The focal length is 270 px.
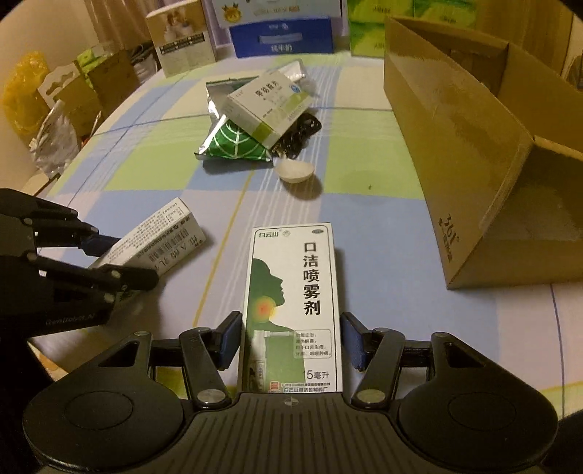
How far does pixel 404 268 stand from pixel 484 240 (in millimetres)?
73

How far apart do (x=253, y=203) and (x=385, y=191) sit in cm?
12.1

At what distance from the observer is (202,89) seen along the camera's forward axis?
42.9cm

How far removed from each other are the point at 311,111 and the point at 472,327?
0.314m

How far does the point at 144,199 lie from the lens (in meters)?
0.272

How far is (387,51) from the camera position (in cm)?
27.9

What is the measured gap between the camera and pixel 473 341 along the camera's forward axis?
0.150 m

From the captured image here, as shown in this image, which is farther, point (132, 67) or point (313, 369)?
point (132, 67)

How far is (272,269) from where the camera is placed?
0.480ft

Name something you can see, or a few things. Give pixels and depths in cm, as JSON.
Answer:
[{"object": "green-and-white spray box", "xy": [293, 310], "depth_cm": 13.1}, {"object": "white-and-green medicine box", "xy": [268, 104], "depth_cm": 26.3}, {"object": "white spoon", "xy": [295, 170], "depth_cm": 24.1}, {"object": "long white box", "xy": [157, 237], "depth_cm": 18.5}, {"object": "silver-and-green foil pouch", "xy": [233, 142], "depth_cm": 27.0}, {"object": "open cardboard box", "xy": [470, 146], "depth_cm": 12.3}]

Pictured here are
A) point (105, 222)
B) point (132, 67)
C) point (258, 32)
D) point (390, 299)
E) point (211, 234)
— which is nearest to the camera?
point (390, 299)

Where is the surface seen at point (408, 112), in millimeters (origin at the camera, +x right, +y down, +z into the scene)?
(124, -147, 242)

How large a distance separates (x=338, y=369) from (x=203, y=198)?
20.8 cm

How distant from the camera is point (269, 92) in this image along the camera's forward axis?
0.273 metres

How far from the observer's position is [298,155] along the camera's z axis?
27.8 cm

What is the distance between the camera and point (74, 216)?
16.7cm

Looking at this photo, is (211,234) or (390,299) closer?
(390,299)

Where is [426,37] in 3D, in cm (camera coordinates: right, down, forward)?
(18.9, -29.9, 25.5)
